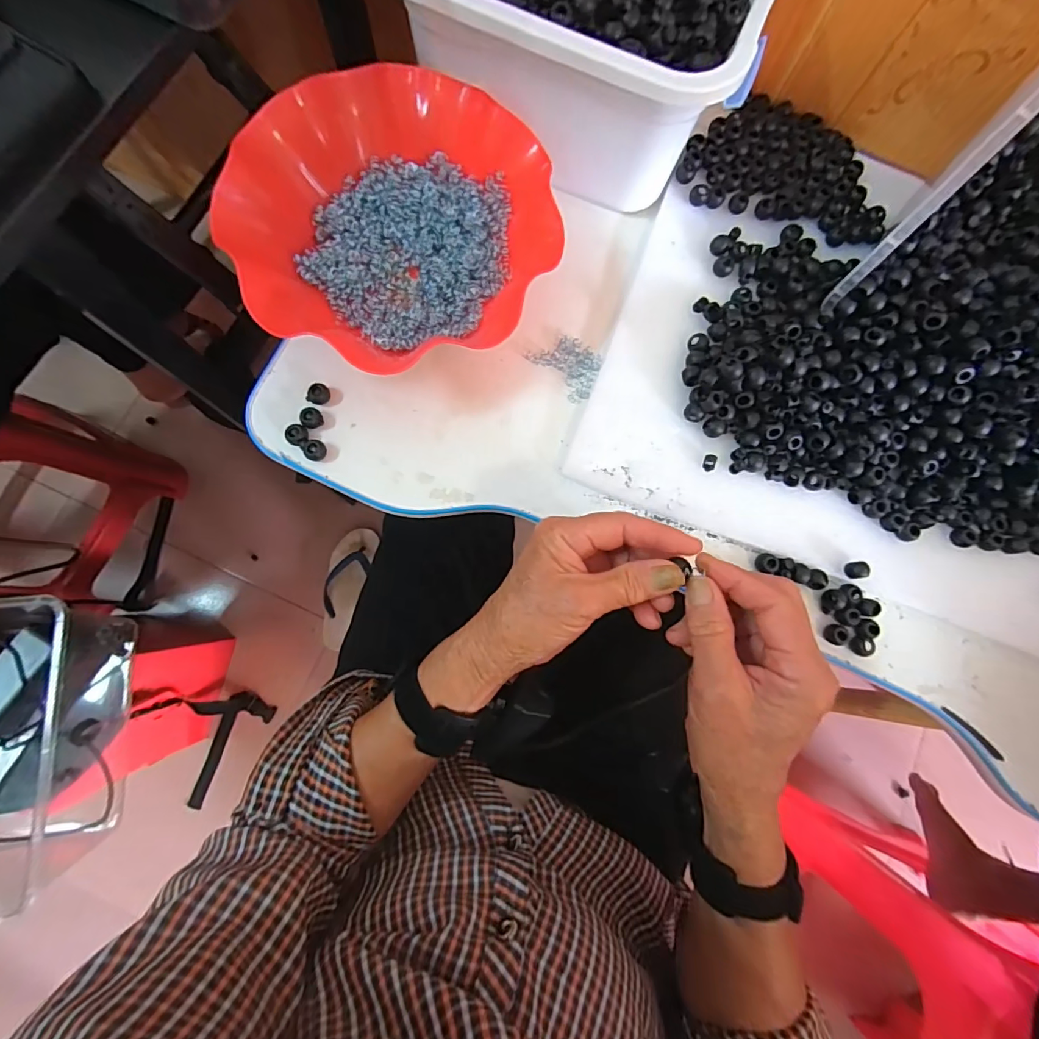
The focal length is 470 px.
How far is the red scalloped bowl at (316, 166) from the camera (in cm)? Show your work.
Edge pixels: (209, 226), (564, 226)
True span ≈ 26.0 cm
Span in pixels = 564 - 209 = 355 px
Depth = focal length · true span / span in pixels = 470 · 26.0 / 355 = 34.4 cm
